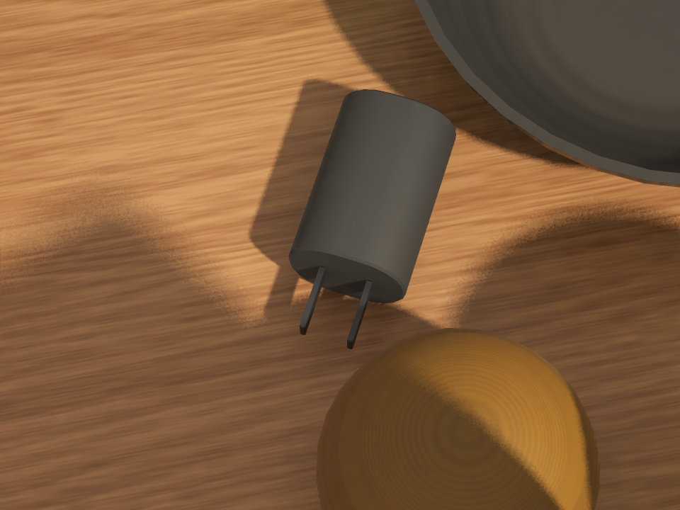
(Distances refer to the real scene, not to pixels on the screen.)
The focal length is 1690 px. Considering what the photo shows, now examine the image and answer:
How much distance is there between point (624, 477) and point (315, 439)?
3.14 inches

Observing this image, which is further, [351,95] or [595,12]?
[595,12]

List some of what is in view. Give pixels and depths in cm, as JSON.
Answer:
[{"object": "ball", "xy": [457, 431], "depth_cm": 36.8}]

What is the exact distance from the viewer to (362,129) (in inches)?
17.24

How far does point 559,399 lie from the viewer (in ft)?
1.251

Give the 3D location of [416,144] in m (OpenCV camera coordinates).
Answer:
(0.020, -0.028, 0.437)

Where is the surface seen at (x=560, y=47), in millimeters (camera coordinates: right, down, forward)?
(62, -58, 473)

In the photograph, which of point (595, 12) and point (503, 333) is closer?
point (503, 333)

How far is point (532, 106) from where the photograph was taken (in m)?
0.452

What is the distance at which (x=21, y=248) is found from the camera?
0.455 m

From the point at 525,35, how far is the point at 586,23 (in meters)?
0.018

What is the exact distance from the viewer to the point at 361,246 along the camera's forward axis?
42.5cm

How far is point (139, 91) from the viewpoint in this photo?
1.550 ft

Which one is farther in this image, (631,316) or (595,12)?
(595,12)

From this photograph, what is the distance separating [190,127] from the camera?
0.468 metres

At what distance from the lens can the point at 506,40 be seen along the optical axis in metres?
0.468

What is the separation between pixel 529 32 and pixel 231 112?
0.087m

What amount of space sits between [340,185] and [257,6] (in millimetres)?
77
